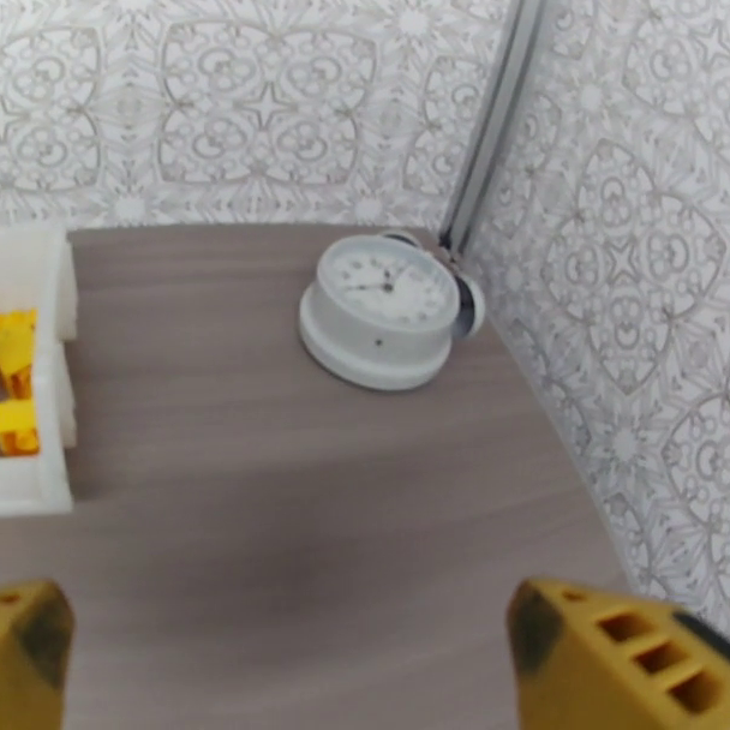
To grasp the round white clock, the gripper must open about 11 cm.
